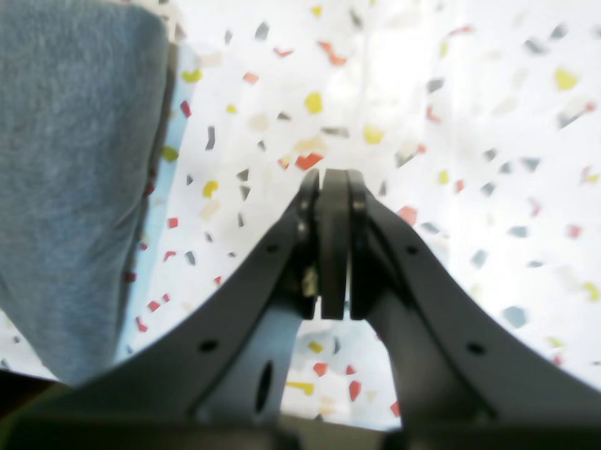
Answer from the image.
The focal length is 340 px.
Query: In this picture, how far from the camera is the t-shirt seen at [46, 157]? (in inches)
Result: 7.8 inches
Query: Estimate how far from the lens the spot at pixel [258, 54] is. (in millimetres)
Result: 196 millimetres
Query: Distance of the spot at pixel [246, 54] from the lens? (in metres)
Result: 0.198 metres
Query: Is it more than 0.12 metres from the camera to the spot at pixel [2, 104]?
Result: Yes
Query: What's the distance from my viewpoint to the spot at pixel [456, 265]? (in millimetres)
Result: 184 millimetres
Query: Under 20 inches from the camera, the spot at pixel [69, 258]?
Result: Yes
